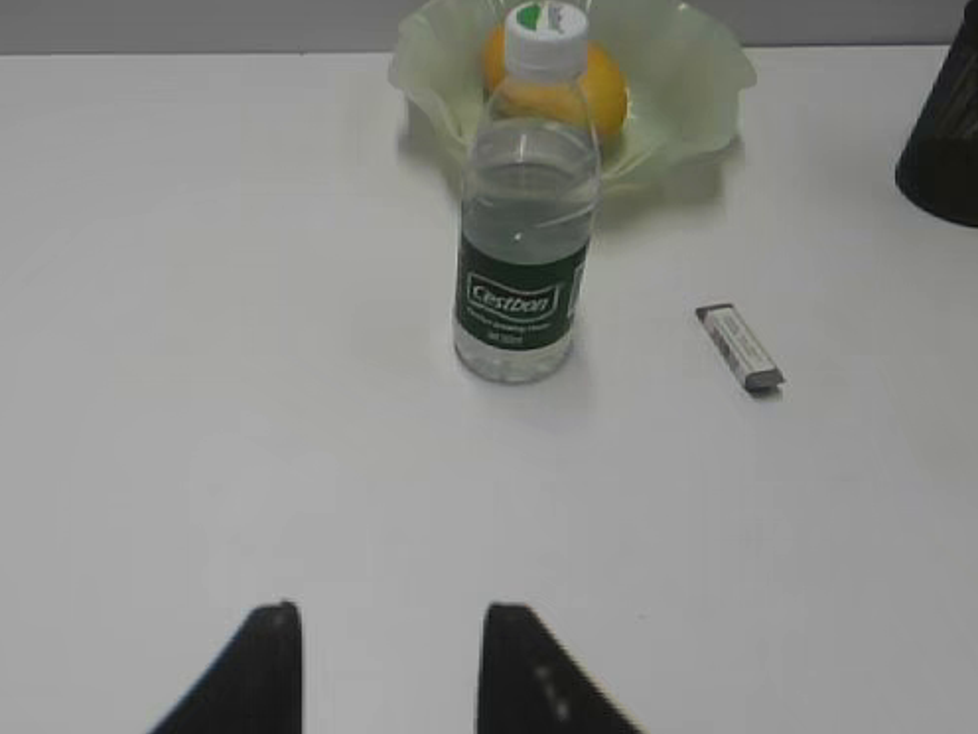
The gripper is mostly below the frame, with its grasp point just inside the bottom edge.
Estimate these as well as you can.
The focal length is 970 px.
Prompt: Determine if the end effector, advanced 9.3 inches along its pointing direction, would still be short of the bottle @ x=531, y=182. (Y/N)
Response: Y.

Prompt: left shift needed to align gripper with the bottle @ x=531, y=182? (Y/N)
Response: N.

